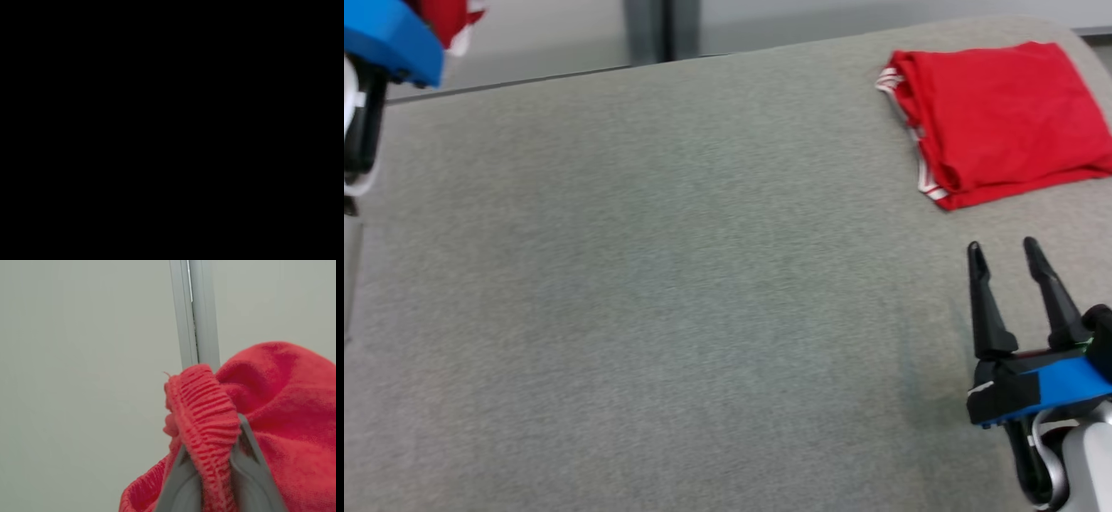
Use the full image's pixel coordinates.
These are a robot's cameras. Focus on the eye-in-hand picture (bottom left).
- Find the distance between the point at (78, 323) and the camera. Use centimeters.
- About 44.1 centimeters.
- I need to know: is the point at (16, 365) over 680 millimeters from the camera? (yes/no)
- no
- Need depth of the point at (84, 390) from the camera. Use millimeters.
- The camera is 452 millimeters from the point at (84, 390).
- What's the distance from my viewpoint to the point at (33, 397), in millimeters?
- Maybe 441 millimeters.
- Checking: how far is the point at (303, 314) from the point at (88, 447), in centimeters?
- About 42.7 centimeters apart.
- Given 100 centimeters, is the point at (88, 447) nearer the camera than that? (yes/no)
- yes
